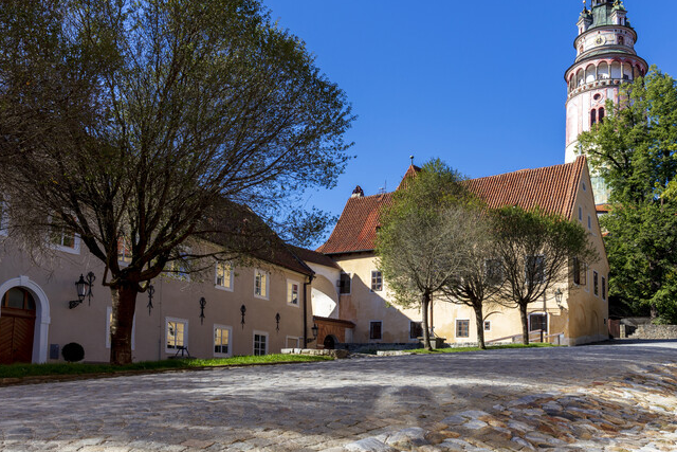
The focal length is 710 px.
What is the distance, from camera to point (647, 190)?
1747 inches

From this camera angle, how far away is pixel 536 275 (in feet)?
104

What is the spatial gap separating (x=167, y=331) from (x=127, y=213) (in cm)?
977

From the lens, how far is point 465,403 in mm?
9005

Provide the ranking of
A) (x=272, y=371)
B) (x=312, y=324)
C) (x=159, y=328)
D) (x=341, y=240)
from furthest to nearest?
(x=341, y=240), (x=312, y=324), (x=159, y=328), (x=272, y=371)

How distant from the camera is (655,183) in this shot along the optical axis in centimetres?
4404

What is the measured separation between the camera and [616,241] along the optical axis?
44.7 m

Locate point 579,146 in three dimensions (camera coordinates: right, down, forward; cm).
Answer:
(1701, -559, 4882)

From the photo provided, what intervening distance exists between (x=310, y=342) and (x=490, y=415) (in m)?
30.9

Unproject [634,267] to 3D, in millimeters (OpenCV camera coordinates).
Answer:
(18405, 2574, 43250)

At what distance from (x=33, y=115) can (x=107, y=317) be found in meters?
12.5

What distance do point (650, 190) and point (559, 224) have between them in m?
15.6

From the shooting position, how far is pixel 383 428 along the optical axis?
7.46 meters

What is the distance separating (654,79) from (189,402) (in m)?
45.5

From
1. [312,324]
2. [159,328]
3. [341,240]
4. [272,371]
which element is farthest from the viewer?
[341,240]

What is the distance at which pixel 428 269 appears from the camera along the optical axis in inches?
1112

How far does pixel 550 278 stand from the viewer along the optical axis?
32117mm

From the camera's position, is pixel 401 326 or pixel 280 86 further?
pixel 401 326

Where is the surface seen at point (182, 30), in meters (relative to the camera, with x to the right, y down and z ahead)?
(-3.78, -4.76, 17.18)

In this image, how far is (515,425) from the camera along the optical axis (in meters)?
8.05

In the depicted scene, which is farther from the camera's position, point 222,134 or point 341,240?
point 341,240

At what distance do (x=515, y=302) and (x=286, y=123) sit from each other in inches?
740

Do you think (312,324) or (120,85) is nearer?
(120,85)
